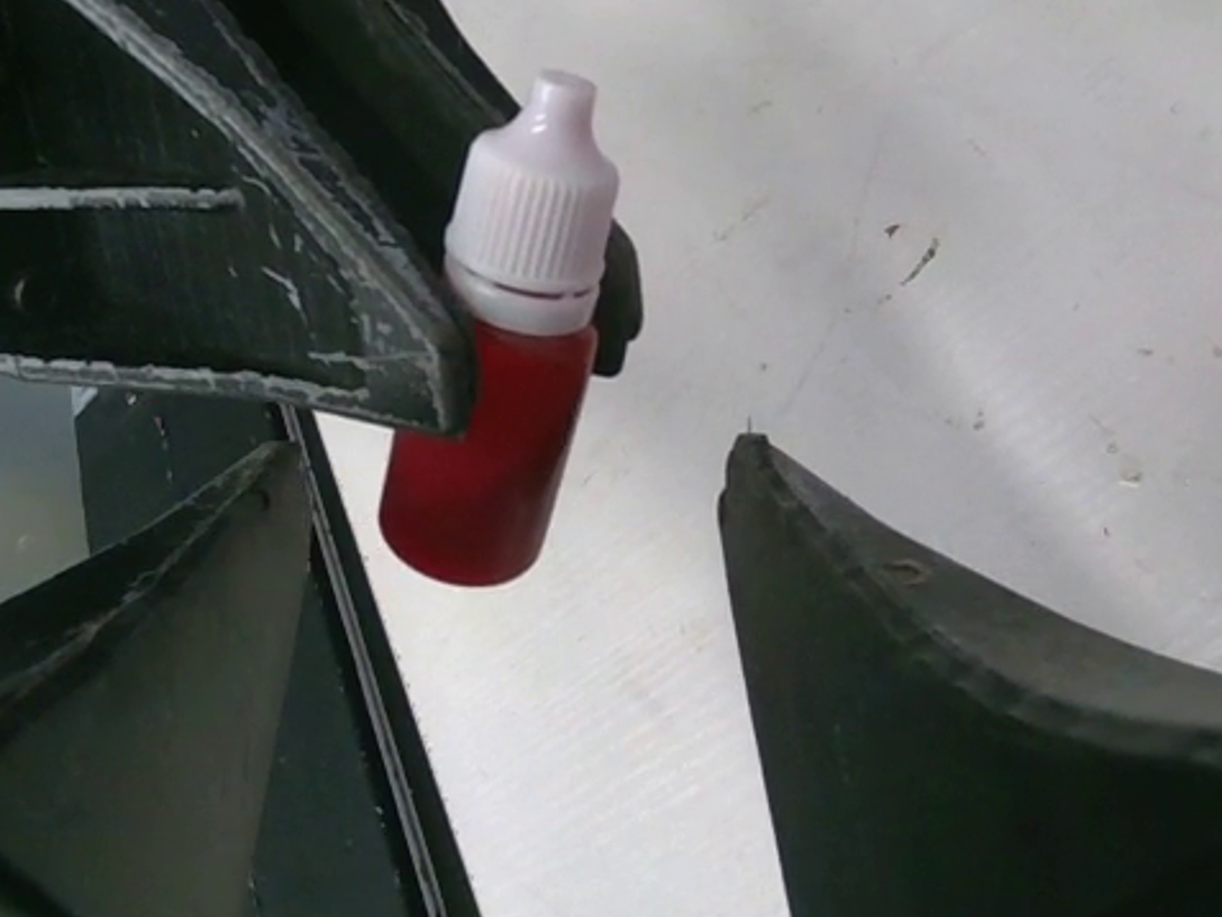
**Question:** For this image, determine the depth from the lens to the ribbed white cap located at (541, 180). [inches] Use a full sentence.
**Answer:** The camera is separated from the ribbed white cap located at (541, 180) by 4.5 inches.

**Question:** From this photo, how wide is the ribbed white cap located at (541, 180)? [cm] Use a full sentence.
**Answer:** Edge to edge, the ribbed white cap located at (541, 180) spans 1.6 centimetres.

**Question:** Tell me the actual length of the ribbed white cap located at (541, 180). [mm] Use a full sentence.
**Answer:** The length of the ribbed white cap located at (541, 180) is about 27 millimetres.

